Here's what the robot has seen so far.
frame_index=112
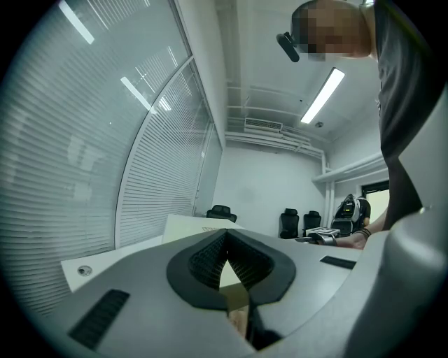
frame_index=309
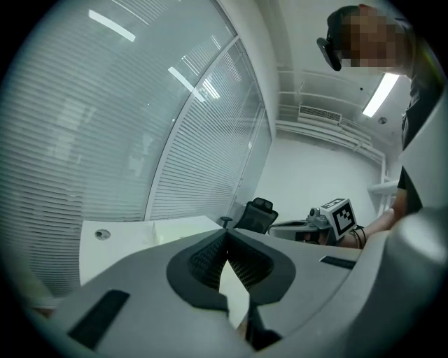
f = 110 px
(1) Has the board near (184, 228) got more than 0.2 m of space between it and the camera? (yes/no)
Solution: Yes.
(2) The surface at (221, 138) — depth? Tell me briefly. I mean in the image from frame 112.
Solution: Estimated at 2.35 m.
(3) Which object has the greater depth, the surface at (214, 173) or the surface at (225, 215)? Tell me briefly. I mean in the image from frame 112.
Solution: The surface at (214, 173) is more distant.
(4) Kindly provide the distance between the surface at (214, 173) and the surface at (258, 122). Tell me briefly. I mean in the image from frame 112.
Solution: ~1.53 m
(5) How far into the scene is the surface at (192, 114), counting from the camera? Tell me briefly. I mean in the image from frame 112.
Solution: Roughly 1.02 m from the viewpoint.
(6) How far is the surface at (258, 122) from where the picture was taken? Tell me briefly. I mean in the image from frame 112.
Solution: 2.14 m.
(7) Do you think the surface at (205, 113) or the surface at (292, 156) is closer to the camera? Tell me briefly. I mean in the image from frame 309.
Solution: The surface at (205, 113), it seems.
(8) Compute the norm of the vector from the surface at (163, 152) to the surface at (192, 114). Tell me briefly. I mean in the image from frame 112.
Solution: About 0.60 m, straight-line.
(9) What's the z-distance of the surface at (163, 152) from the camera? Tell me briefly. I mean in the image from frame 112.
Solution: That's 0.73 m.
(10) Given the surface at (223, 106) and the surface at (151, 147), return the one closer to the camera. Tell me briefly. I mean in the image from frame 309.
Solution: The surface at (151, 147) is nearer.
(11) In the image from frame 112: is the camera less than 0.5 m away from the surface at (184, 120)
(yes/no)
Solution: No.
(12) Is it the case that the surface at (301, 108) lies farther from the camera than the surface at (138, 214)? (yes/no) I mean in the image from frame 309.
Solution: Yes.
